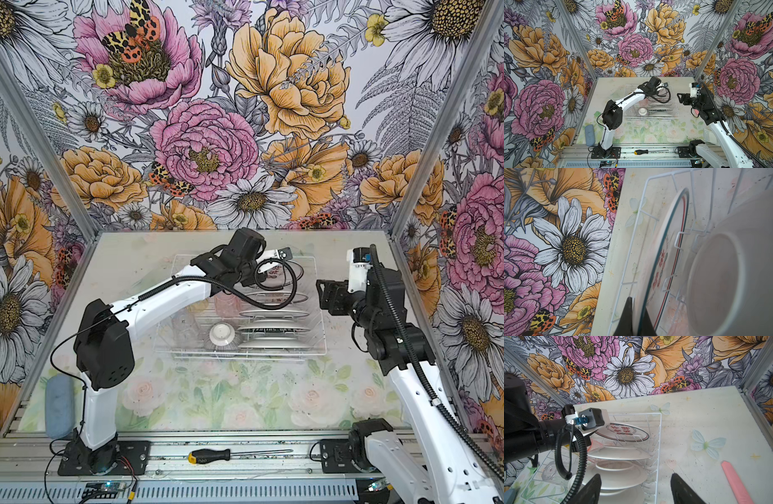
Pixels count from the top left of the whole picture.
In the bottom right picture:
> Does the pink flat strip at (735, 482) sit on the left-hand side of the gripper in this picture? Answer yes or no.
no
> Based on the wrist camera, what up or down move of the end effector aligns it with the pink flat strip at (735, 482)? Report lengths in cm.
down by 16.0 cm
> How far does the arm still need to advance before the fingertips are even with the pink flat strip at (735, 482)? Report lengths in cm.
9.9 cm
